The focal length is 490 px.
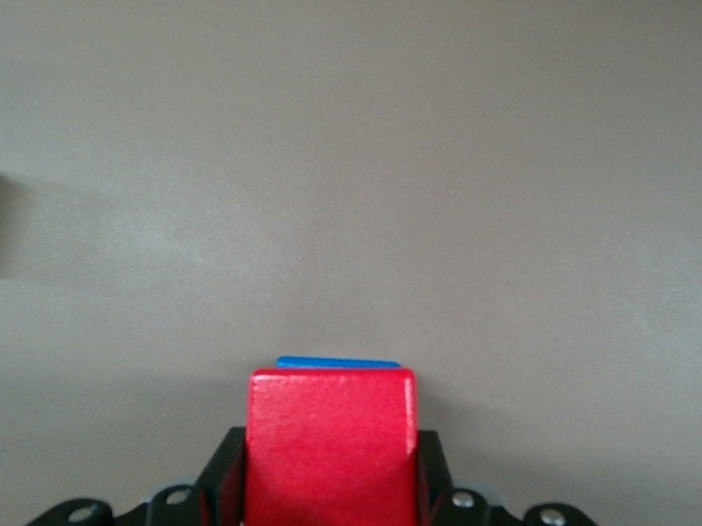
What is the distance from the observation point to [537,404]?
231mm

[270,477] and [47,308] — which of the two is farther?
[47,308]

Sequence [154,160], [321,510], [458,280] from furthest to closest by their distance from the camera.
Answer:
[154,160]
[458,280]
[321,510]

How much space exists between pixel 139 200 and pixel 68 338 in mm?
79

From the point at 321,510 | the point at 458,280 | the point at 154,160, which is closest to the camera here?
the point at 321,510

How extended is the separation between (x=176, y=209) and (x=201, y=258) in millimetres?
30

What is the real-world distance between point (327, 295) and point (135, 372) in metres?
0.103

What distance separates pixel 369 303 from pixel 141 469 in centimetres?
13.7

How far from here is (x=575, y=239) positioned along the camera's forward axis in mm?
244

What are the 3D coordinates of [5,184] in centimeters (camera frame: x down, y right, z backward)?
(-4.2, -18.5, -26.9)

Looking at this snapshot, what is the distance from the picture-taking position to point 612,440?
0.226 meters

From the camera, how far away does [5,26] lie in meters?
0.286

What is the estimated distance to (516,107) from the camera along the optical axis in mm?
258

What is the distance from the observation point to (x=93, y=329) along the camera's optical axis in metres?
0.252

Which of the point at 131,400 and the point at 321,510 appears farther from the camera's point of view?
the point at 131,400

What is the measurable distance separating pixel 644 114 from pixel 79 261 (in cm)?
30.4

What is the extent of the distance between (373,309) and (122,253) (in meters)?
0.133

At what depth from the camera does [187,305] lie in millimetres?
251

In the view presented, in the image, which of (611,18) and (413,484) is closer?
(413,484)

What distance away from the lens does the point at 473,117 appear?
25.9cm

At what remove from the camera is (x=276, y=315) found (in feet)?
0.811

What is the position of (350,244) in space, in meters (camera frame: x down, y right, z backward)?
(-0.009, 0.000, -0.251)

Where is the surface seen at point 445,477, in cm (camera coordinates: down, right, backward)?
(5.6, 2.5, -12.5)
